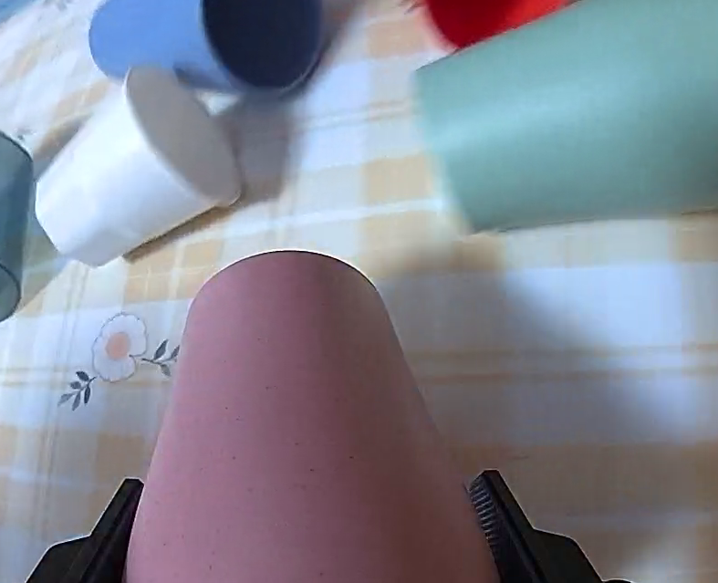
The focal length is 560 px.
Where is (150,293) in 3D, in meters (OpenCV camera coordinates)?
(-0.085, 0.000, 0.222)

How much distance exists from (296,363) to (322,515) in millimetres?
32

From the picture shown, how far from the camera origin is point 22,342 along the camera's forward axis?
0.24 meters

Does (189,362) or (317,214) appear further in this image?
(317,214)

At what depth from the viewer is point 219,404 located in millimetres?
95

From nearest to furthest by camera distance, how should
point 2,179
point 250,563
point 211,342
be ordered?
point 250,563
point 211,342
point 2,179

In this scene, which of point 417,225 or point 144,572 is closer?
point 144,572

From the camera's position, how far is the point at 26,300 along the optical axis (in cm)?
25.2

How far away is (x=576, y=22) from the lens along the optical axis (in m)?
0.13

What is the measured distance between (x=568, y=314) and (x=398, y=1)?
16.9cm

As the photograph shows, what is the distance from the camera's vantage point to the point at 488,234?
7.20 inches

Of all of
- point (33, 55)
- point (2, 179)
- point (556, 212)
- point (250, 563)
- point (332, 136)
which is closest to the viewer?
point (250, 563)

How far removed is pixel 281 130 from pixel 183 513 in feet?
0.61

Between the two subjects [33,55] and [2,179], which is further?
[33,55]

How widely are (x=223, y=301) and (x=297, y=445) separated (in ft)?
0.16

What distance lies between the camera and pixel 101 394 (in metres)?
0.21

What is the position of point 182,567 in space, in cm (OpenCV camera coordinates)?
(-2.5, 3.9, 7.0)

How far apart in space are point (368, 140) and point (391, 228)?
4.2cm

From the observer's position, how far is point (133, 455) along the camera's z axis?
19.5cm

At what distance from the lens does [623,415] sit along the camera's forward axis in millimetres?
147

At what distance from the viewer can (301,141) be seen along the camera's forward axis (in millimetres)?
225

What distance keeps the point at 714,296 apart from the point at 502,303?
7.0 centimetres

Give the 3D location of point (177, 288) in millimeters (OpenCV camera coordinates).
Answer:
(-72, -2, 217)
